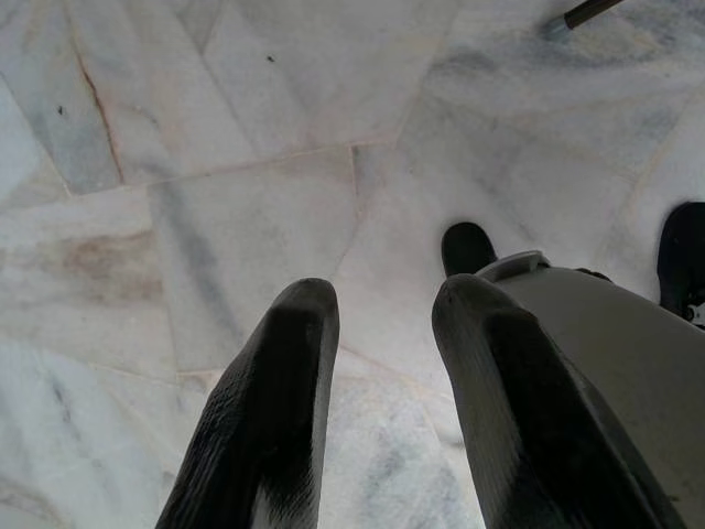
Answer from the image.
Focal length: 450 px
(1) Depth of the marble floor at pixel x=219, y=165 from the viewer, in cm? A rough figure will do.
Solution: 69
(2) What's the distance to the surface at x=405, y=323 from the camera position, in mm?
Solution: 659
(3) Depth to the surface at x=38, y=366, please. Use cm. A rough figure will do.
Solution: 80
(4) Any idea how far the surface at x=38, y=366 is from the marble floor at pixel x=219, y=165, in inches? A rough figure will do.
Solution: 20
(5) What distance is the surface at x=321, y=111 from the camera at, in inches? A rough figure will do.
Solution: 26
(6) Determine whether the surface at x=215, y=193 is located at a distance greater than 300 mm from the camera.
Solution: Yes
